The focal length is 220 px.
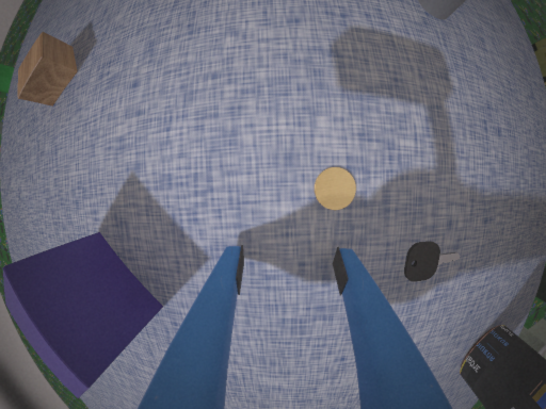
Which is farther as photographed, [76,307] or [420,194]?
[420,194]

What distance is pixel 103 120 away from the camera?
0.108m

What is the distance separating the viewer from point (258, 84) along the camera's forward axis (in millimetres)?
101

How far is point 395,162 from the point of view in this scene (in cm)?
10.2

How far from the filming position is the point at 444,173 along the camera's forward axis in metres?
0.100

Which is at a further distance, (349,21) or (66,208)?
(66,208)

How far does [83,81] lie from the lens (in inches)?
4.16

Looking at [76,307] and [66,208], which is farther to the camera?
[66,208]

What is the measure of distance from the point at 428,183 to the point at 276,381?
16.4cm

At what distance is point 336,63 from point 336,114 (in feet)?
0.098

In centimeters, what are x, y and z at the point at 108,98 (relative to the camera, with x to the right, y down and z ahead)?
(-10.9, -7.0, 10.6)

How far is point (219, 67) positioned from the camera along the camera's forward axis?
10.1 centimetres

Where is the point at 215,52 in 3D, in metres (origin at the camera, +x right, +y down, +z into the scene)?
(-0.032, -0.084, 0.100)

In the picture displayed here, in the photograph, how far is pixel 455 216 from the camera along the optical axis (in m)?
0.102

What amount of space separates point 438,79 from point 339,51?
65 mm

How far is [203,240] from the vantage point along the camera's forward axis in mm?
113

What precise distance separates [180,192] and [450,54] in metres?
0.192
